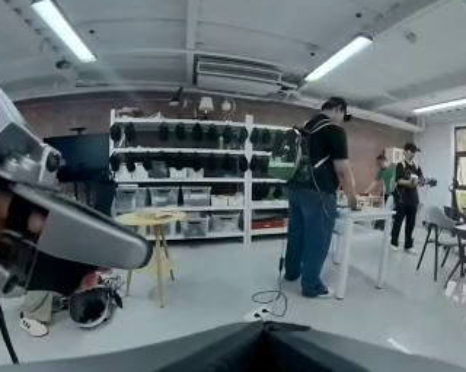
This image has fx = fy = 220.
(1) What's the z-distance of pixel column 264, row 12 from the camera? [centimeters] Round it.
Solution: about 211 centimeters
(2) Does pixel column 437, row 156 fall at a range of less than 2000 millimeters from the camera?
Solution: no
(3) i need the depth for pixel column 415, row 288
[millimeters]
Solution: about 1621 millimeters
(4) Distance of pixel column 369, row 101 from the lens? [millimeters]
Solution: about 4206 millimeters
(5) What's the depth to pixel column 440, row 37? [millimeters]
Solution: about 1681 millimeters
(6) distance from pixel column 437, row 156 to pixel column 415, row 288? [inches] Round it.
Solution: about 165 inches
